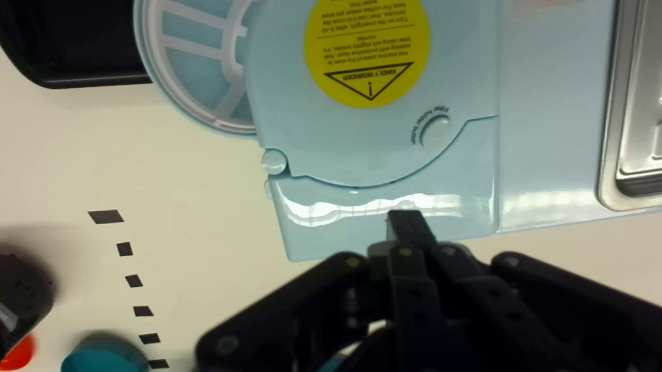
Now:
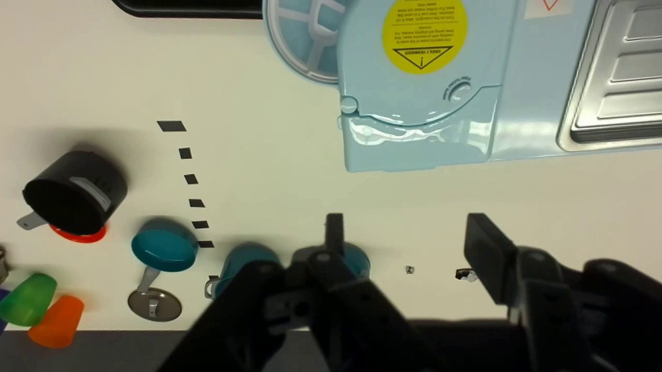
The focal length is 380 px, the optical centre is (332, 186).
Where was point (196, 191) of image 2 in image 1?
[142, 296]
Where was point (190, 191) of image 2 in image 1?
[133, 297]
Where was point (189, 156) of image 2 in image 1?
[129, 252]
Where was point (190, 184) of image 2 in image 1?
[133, 287]
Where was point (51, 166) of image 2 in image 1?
out of view
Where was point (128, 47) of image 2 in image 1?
[49, 127]
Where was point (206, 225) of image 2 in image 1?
[156, 339]
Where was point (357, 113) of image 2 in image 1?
[288, 174]
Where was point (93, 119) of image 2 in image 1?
[13, 214]
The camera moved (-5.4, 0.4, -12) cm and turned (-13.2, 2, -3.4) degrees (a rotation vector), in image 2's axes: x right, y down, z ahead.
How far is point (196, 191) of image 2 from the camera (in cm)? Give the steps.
In image 1: (142, 296)
Lens distortion: small
Without the rotation = (142, 296) rotated by (13.2, -2, 3.4) degrees = (129, 195)
Shift in x = 129 − 196 = -67 px
Pixels from centre = 129 − 332 = -203 px
Depth = (focal length × move right − pixels from centre × move ahead) / shift = (380 × (-5.4) − (-203) × (-12)) / (-67) = (-2052 − 2436) / (-67) = -4488 / (-67) = 67.0 cm
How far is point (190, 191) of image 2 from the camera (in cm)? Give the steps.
In image 1: (133, 297)
Lens distortion: small
Without the rotation = (133, 297) rotated by (13.2, -2, 3.4) degrees = (120, 196)
Shift in x = 120 − 190 = -70 px
Pixels from centre = 120 − 332 = -212 px
Depth = (focal length × move right − pixels from centre × move ahead) / shift = (380 × (-5.4) − (-212) × (-12)) / (-70) = (-2052 − 2544) / (-70) = -4596 / (-70) = 65.7 cm
